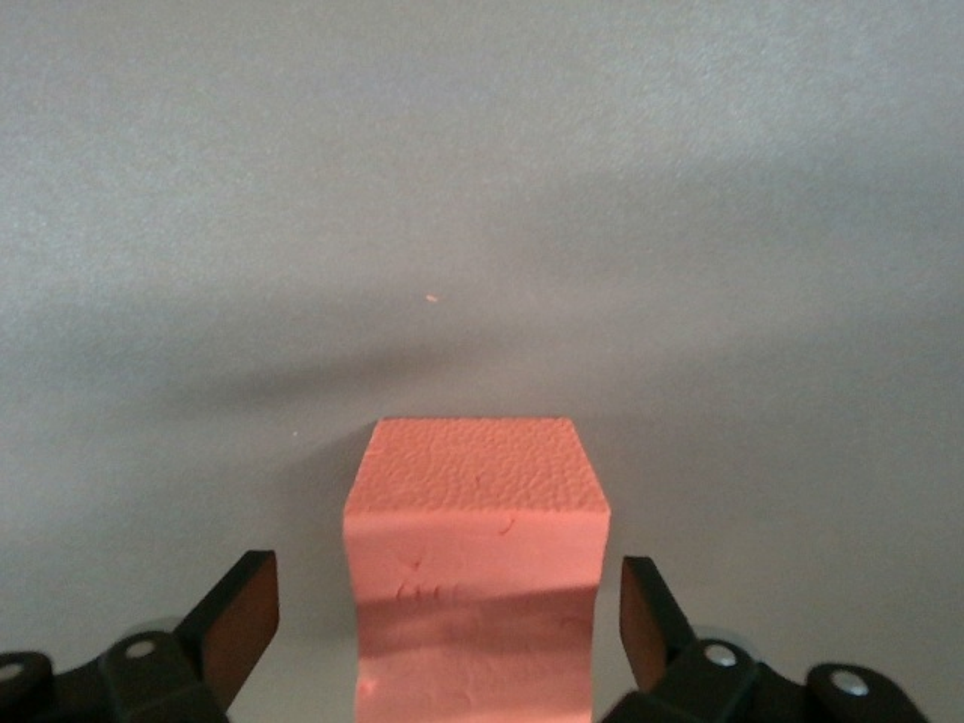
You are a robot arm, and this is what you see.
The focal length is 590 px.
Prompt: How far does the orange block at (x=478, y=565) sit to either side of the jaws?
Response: right: 0.8 cm

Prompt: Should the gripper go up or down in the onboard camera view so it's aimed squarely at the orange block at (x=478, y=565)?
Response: up

